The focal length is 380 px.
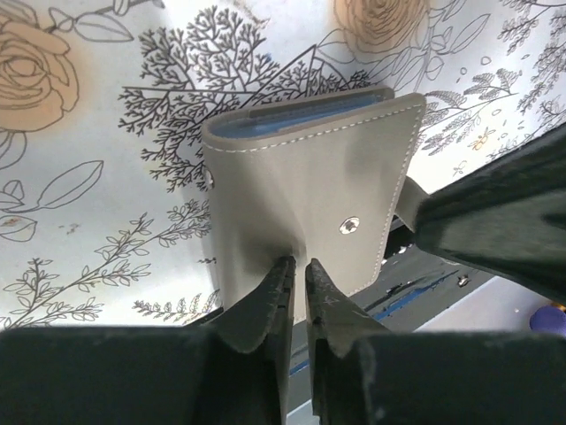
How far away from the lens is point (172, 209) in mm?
128

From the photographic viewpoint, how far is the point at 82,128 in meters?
0.100

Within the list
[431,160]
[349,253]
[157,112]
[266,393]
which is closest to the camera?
[266,393]

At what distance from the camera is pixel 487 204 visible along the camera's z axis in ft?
0.309

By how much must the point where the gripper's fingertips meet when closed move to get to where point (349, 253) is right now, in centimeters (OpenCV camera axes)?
(2.3, -0.3, 1.4)

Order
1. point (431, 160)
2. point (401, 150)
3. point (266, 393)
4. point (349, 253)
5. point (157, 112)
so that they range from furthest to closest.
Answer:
point (431, 160), point (349, 253), point (401, 150), point (157, 112), point (266, 393)

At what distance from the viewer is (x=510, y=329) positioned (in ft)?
1.680

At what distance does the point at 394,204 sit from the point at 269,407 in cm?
10.0

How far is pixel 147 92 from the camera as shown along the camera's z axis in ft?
0.337

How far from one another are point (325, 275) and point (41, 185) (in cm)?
8.3

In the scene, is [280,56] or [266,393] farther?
[280,56]

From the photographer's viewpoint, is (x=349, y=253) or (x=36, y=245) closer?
(x=36, y=245)

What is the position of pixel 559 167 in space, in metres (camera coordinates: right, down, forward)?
(0.064, -0.010, 0.084)

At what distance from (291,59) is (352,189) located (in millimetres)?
49

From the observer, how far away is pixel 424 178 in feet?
0.623

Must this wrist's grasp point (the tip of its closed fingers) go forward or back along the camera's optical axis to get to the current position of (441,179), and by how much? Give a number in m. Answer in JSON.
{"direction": "forward", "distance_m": 0.050}

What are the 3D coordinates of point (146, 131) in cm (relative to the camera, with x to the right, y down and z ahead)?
(-3.8, -2.3, 10.9)

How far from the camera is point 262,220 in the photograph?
125 millimetres

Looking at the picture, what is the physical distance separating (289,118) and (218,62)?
2.9 cm

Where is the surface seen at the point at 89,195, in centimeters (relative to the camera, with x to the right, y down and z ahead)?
(-5.5, -0.5, 11.2)

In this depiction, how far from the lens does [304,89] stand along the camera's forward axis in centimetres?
12.5

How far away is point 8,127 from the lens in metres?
0.093

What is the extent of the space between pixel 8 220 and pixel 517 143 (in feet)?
0.803

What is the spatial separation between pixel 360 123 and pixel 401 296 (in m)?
0.177

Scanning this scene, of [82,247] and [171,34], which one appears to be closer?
[171,34]

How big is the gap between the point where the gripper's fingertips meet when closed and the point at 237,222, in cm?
3.6

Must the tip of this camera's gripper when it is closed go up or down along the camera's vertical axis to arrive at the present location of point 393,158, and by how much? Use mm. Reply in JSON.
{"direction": "up", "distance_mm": 40}
